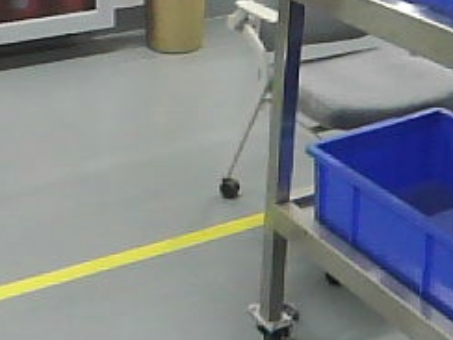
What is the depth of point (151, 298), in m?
2.242
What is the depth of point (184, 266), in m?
2.331
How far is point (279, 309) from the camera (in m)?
2.061
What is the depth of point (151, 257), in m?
2.434
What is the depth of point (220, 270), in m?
2.422
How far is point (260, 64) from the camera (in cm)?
239.4
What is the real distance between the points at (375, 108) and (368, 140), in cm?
39.4
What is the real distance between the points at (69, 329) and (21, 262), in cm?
28.1
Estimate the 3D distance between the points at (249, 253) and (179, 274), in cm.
28.6
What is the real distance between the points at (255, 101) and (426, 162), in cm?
59.3
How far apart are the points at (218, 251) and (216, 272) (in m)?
0.102
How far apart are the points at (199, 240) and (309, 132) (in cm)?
43.5
